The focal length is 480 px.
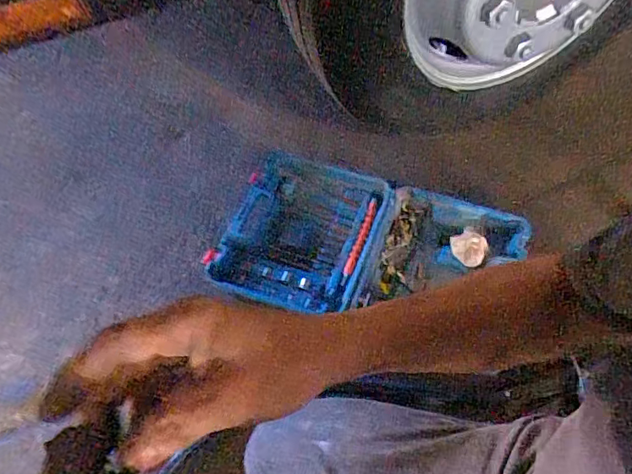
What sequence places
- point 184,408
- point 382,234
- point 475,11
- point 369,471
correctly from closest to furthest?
point 184,408 < point 369,471 < point 475,11 < point 382,234

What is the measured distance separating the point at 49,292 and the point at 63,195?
0.564ft

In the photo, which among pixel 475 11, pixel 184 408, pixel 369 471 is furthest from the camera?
pixel 475 11

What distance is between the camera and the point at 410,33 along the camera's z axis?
724mm

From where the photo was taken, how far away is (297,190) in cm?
88.1

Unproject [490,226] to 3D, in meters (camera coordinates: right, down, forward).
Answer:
(0.304, -0.018, 0.819)

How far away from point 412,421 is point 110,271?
0.584 m

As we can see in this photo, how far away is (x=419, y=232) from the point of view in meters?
0.847

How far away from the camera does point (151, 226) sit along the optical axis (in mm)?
863

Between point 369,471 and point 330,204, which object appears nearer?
point 369,471

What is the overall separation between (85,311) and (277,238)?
1.105 feet

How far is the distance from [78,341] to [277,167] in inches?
17.31

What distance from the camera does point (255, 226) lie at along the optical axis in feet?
2.804

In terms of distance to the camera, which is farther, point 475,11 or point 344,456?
point 475,11

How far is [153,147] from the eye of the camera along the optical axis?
2.851 ft

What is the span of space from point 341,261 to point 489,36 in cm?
42.6

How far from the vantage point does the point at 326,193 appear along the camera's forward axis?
2.863ft

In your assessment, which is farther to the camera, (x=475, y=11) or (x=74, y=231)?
(x=74, y=231)

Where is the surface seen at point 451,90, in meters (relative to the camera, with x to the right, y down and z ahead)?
(0.247, -0.266, 0.862)

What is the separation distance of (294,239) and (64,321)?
40.1cm

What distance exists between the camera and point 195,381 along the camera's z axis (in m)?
0.238

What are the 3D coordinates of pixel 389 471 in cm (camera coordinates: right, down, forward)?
(7.5, 23.9, 48.8)

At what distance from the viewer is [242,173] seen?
2.885 ft
